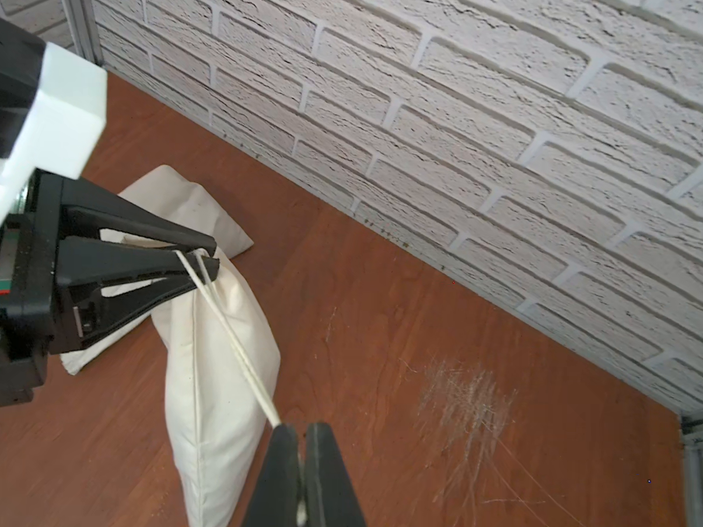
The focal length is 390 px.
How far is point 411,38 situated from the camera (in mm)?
477

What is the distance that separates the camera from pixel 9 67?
10.2 cm

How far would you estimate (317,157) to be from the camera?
65.9 centimetres

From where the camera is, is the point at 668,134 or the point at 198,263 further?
the point at 668,134

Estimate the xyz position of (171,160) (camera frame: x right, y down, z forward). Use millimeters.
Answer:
(-313, -167, 637)

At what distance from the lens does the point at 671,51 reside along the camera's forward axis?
0.40 meters

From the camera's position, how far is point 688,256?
52.7cm

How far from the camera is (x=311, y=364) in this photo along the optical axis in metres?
0.53

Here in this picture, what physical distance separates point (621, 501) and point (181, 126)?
0.84 meters

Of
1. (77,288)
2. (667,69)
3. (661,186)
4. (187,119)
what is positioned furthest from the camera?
(187,119)

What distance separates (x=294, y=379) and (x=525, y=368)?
34.6 centimetres

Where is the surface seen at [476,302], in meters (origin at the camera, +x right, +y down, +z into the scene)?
(0.194, 0.054, 0.666)

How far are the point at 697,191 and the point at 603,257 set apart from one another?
12.5 centimetres

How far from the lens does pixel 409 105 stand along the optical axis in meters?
0.54

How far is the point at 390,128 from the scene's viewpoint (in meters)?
0.57

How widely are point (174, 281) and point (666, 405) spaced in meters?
0.76

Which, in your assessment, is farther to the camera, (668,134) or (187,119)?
(187,119)

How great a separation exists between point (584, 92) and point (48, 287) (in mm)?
514

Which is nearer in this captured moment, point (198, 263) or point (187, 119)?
point (198, 263)

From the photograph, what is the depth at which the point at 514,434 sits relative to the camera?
1.872ft

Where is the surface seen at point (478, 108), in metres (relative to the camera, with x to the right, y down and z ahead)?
(0.157, -0.185, 0.503)

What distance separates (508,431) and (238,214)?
482 millimetres

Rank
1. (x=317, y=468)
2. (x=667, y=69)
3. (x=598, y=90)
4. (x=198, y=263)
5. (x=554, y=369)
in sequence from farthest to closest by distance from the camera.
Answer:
(x=554, y=369) > (x=598, y=90) > (x=667, y=69) > (x=198, y=263) > (x=317, y=468)
